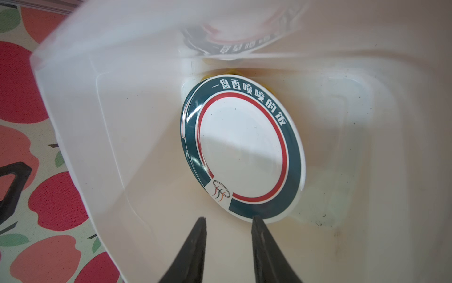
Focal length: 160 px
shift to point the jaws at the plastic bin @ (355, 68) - 0.118 metres right, 0.076 metres up
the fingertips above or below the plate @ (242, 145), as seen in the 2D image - below
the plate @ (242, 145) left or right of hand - right
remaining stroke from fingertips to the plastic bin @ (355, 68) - 0.096 metres
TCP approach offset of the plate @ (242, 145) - 0.109 metres
